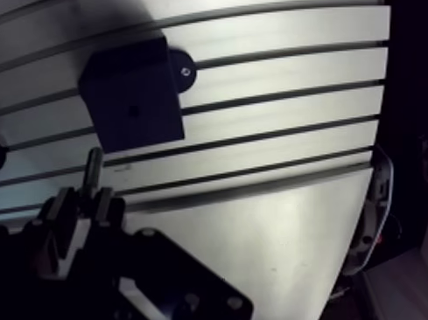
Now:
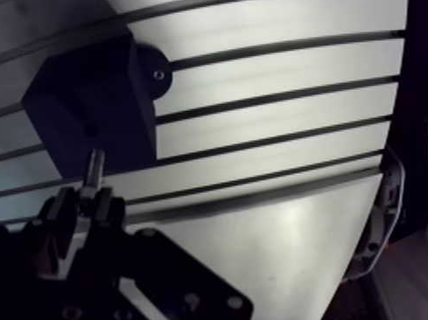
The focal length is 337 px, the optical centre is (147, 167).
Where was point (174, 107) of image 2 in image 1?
[195, 101]
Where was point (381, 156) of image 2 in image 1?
[371, 152]
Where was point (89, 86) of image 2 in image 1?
[137, 73]
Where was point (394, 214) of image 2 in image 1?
[385, 207]
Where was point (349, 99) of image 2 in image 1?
[342, 99]
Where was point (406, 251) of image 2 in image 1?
[401, 266]
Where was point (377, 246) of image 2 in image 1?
[371, 239]
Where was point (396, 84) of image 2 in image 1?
[382, 87]
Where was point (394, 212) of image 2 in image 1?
[385, 204]
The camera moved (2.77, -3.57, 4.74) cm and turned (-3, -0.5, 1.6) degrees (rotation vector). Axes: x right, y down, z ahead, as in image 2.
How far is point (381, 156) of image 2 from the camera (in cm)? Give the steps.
Match in image 1: (371, 152)
Lens distortion: too large to triangulate
Depth by eye ~ 33.3 cm
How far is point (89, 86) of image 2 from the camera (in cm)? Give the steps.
Match in image 1: (137, 73)
Lens distortion: small
With the camera's turn undone = (137, 73) rotated by (3, 0.5, -1.6) degrees = (137, 54)
Shift in x = 137 - 89 = 48 px
Pixels from centre = 137 - 147 = -10 px
Depth = (focal length * move right - pixels from centre * move ahead) / shift = (337 * 2.77 - (-10) * 4.74) / 48 = (933.49 - (-47.4)) / 48 = 980.89 / 48 = 20.4 cm
